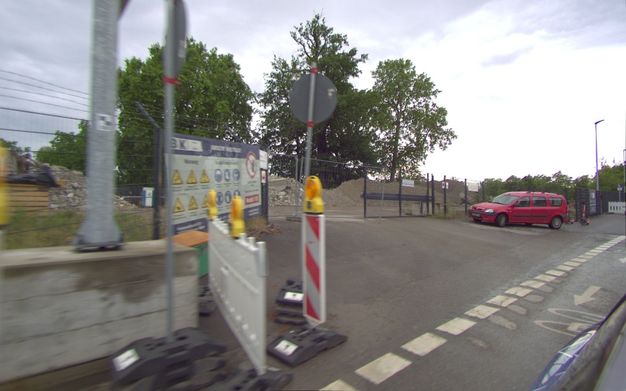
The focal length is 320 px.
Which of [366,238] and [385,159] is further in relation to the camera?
[385,159]

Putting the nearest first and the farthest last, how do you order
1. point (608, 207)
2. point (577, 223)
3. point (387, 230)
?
1. point (387, 230)
2. point (577, 223)
3. point (608, 207)

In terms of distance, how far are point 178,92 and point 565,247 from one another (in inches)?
436

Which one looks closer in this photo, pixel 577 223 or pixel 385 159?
pixel 577 223

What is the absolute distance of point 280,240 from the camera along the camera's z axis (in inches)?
295

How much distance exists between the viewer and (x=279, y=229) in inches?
331

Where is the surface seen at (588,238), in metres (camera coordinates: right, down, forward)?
(9.79, 1.58, 11.34)

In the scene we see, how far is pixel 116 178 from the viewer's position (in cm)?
321

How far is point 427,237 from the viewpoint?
9916 millimetres

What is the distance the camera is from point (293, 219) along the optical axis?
33.6ft

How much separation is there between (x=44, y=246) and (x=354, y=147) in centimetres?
3891

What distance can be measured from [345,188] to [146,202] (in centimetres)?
2816

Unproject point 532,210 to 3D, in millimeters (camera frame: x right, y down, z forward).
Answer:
(10170, 816, 14693)

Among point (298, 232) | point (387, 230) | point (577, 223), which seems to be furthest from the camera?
point (577, 223)

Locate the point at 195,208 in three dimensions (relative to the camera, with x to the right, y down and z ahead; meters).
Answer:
(-2.07, 0.29, 5.89)

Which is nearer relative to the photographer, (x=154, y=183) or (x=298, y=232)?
(x=154, y=183)

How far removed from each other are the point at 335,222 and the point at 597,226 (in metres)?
14.0

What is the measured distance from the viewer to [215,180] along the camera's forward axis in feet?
21.3

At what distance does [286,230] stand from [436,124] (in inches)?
1557

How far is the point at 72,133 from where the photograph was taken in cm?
5847

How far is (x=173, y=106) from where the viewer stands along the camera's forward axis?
8.04 feet

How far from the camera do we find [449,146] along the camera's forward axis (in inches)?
1784

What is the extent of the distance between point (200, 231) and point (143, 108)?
7.35 feet
